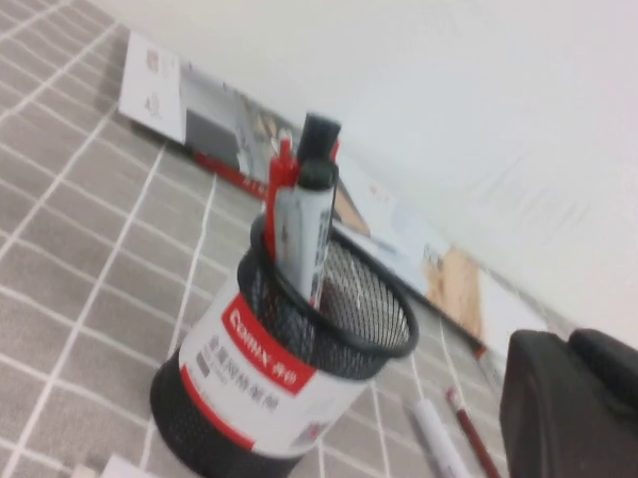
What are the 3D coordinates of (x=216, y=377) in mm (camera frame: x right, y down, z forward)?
(-45, 61, 285)

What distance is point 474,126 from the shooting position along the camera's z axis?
0.78 meters

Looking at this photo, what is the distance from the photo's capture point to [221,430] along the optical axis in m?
0.29

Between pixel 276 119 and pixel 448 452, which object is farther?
pixel 276 119

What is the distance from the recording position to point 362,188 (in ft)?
2.37

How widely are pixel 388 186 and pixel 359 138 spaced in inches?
2.99

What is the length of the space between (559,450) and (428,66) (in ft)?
2.35

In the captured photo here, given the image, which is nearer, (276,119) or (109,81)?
(109,81)

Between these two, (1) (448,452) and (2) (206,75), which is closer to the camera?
(1) (448,452)

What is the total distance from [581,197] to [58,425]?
0.71m

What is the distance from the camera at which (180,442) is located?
11.64 inches

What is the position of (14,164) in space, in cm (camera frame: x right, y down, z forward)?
(-18.5, -4.5, 39.8)

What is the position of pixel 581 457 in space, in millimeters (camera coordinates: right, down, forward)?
(28, 23, 70)

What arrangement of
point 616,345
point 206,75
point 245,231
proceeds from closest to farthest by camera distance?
point 616,345, point 245,231, point 206,75

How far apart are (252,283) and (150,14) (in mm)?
551

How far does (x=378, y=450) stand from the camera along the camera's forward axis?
1.297 feet

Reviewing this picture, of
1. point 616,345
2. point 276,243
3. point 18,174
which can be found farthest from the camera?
point 18,174

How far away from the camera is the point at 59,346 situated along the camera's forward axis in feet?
1.01

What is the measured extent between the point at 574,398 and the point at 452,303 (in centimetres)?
55.3

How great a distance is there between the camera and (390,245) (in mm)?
629

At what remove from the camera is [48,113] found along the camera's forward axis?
472 mm

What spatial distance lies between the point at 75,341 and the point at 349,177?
45.9 centimetres

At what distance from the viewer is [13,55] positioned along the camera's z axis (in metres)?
0.51
